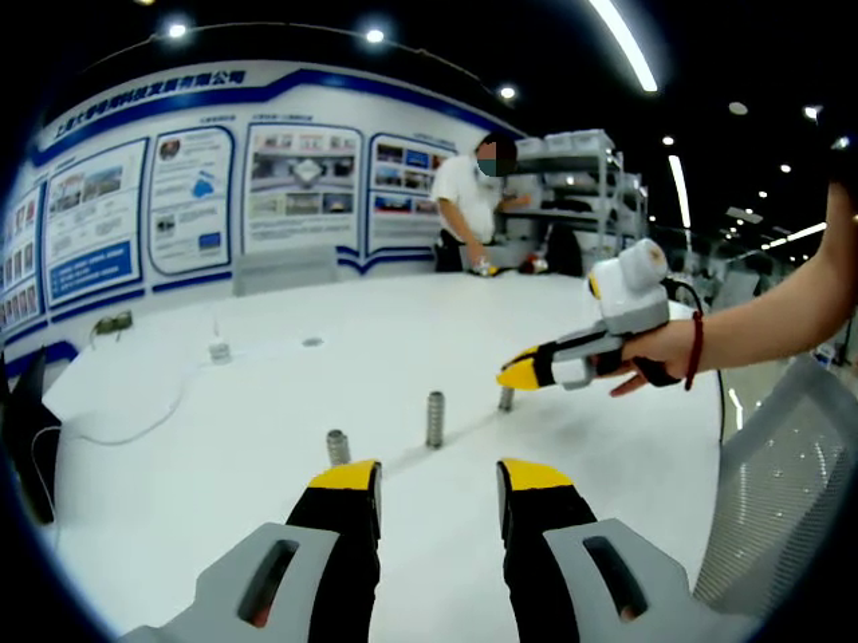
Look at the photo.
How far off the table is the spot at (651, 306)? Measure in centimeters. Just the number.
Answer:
15.0
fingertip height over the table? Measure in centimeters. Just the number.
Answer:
9.3
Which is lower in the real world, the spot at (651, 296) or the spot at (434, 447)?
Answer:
spot at (434, 447)
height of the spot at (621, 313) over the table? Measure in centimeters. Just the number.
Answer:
14.0
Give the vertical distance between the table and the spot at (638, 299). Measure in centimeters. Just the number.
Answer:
15.3
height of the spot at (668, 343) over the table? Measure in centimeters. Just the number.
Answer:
12.3
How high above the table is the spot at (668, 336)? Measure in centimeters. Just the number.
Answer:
12.8
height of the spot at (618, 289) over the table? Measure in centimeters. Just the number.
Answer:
15.8
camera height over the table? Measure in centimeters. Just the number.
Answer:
18.6
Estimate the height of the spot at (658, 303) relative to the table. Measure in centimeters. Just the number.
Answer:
15.4
